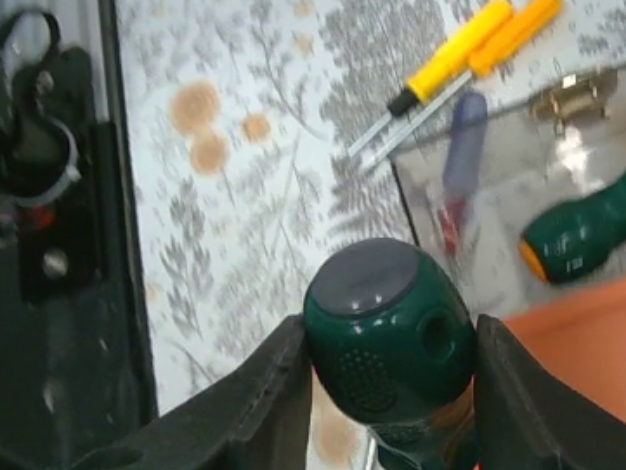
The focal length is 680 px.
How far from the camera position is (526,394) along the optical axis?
0.316 feet

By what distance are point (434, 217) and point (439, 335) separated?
27.6 cm

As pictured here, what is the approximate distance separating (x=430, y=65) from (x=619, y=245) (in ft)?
0.63

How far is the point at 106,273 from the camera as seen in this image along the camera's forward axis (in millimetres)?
494

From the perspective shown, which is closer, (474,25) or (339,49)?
(474,25)

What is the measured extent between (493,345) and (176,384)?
0.36 m

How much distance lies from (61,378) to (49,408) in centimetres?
2.1

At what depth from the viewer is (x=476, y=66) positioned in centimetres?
40.8

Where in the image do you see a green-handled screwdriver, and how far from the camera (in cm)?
(387,342), 12.6 cm

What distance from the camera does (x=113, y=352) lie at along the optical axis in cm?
47.7

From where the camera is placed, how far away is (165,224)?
19.21 inches

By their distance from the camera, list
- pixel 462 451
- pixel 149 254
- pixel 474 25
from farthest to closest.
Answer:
pixel 149 254 > pixel 474 25 > pixel 462 451

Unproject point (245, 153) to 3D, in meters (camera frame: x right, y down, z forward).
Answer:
(-0.045, -0.056, 0.476)

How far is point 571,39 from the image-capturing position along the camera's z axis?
15.87 inches

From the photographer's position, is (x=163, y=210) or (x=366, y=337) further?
(x=163, y=210)

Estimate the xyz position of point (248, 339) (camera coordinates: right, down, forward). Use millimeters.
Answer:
(-39, 66, 439)

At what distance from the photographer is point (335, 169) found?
44.5 centimetres

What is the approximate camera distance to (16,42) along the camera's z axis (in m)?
0.59
